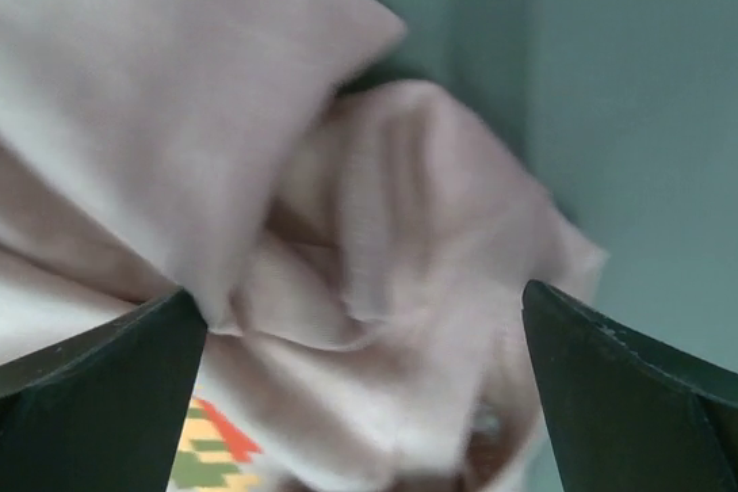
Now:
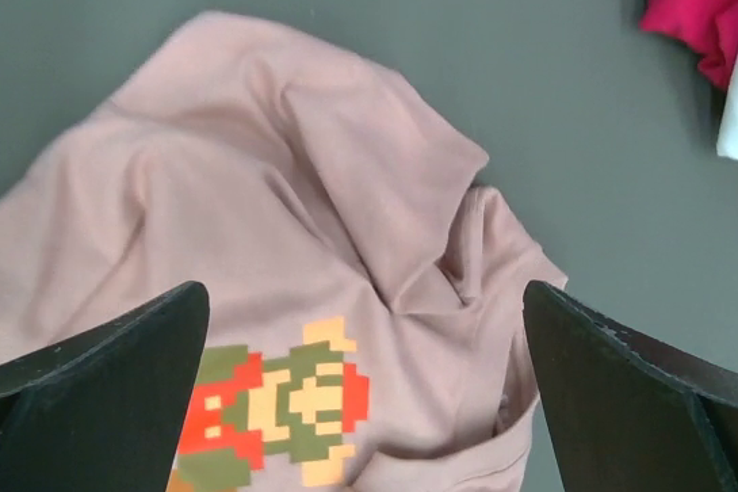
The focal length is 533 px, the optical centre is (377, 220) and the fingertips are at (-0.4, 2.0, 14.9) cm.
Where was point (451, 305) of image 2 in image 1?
[333, 327]
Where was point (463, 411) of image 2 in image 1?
[404, 453]
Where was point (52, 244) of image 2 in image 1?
out of view
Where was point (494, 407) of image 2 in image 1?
[454, 455]
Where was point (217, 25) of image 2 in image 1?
out of view
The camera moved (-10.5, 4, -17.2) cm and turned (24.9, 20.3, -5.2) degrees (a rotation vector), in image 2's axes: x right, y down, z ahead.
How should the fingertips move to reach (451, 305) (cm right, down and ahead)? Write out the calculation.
Match in image 1: (333, 327)
Lens distortion: small
With the camera's turn undone = (333, 327) rotated by (-24.9, -20.3, 5.2) degrees = (62, 629)
Parallax in x = 62 - 451 = -389 px
Pixels from centre = 62 - 377 = -315 px
Depth = (focal length · move right - pixels from centre · move ahead) / parallax = (533 · (-10.5) - (-315) · (-17.2)) / (-389) = (-5596.5 - 5418) / (-389) = -11014.5 / (-389) = 28.3 cm
Right of the camera = (x - centre x) · depth / focal length = (451 - 377) · 28.3 / 533 = 3.9 cm
Down from the camera = (y - centre y) · depth / focal length = (305 - 220) · 28.3 / 533 = 4.5 cm
Offset = (right, down, depth) - fingertips = (3.9, 4.5, 28.3) - (-0.4, 2.0, 14.9) = (4.3, 2.5, 13.4) cm
Would the fingertips close on that exact spot? no
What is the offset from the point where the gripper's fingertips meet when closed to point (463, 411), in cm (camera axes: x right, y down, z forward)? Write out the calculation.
Match in image 1: (404, 453)
Lens distortion: small
With the camera's turn undone = (404, 453) rotated by (-24.9, -20.3, 5.2) degrees = (131, 850)
Parallax in y = 850 - 411 = 439 px
Pixels from centre = 850 - 220 = 630 px
Depth = (focal length · move down - pixels from centre · move ahead) / parallax = (533 · 4 - 630 · (-17.2)) / 439 = (2132 - (-10836)) / 439 = 12968 / 439 = 29.5 cm
Right of the camera = (x - centre x) · depth / focal length = (463 - 377) · 29.5 / 533 = 4.8 cm
Down from the camera = (y - centre y) · depth / focal length = (411 - 220) · 29.5 / 533 = 10.6 cm
Offset = (right, down, depth) - fingertips = (4.8, 10.6, 29.5) - (-0.4, 2.0, 14.9) = (5.2, 8.6, 14.6) cm
Would the fingertips close on that exact spot? no
